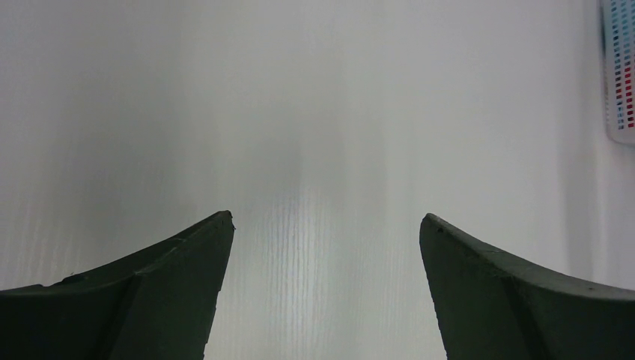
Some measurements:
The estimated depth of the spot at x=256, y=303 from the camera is 25.3 cm.
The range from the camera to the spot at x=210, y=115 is 24.7 cm.
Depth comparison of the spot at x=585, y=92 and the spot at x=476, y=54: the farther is the spot at x=585, y=92.
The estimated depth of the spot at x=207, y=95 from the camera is 24.7 cm.
